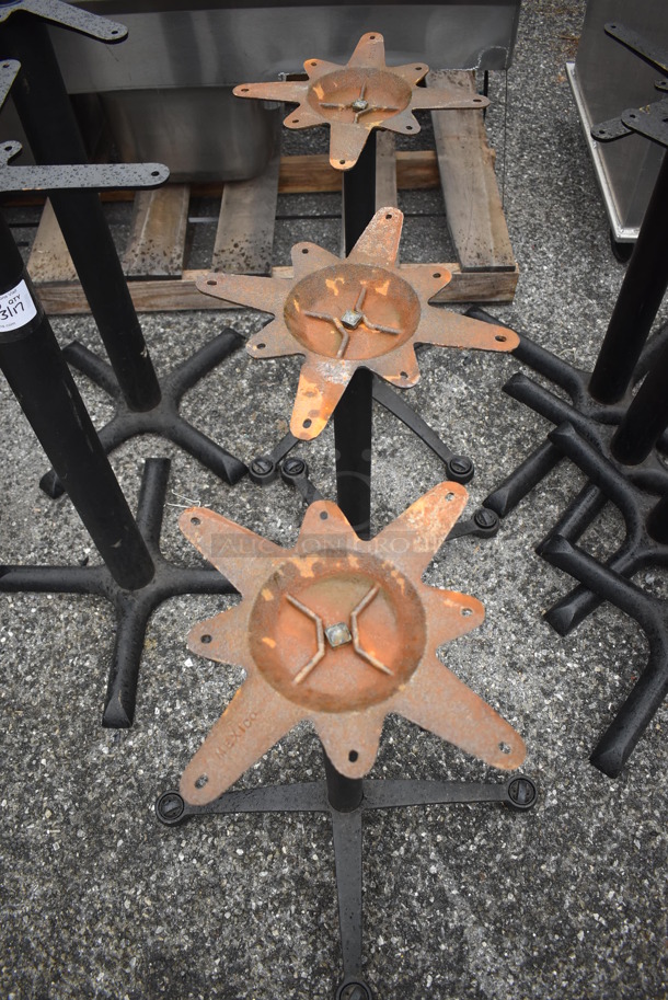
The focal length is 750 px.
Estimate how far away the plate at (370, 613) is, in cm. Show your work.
Edges: (191, 761), (524, 761)
True span ≈ 30.1 cm
Span in the image = 524 - 191 = 333 px
Distance from the camera = focal length × true span / span in the image = 750 × 30.1 / 333 = 67.8 cm
